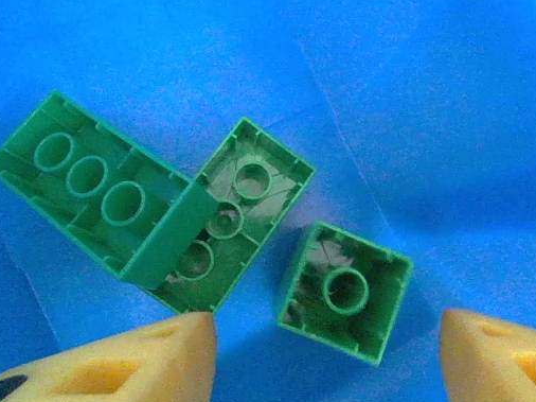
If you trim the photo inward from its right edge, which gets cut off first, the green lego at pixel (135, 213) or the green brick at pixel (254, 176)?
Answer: the green brick
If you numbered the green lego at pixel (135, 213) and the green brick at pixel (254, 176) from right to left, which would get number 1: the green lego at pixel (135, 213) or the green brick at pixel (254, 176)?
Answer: the green brick
